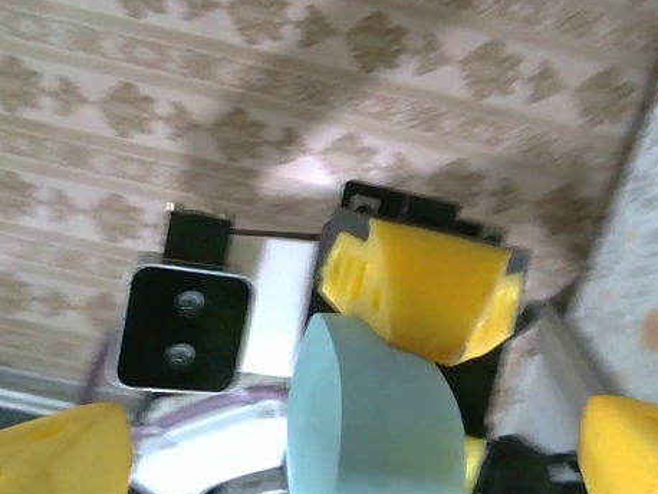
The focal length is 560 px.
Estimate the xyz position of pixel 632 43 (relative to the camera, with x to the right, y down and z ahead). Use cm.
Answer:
(34.2, -22.8, 60.2)

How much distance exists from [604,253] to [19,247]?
0.721 m

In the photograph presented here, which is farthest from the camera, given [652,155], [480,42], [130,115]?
[130,115]

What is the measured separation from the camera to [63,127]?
0.681m

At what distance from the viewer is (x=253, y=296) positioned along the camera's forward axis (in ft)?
0.617

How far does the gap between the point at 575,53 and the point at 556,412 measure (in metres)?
0.407

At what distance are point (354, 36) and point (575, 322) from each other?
1.349 ft

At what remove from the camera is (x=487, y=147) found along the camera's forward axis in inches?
25.91

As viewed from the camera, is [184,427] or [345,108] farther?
[345,108]

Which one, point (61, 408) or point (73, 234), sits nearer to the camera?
point (73, 234)

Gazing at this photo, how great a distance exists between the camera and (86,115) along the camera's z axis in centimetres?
67.4

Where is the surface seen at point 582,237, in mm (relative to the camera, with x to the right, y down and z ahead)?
(318, -12, 691)

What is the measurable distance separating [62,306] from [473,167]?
1.886ft

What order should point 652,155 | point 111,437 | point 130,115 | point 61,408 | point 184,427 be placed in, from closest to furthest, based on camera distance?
point 111,437 < point 184,427 < point 652,155 < point 130,115 < point 61,408

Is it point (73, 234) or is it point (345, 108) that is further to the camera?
point (73, 234)

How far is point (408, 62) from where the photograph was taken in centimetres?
62.8

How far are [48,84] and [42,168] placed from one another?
0.107m

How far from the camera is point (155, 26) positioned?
0.629 meters

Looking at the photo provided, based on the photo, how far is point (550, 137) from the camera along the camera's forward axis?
648 millimetres

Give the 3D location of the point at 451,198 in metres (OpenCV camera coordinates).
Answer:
(0.151, -0.060, 0.685)

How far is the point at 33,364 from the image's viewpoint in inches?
32.11

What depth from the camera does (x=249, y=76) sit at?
646 mm

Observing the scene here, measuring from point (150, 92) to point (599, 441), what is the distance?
66.0cm
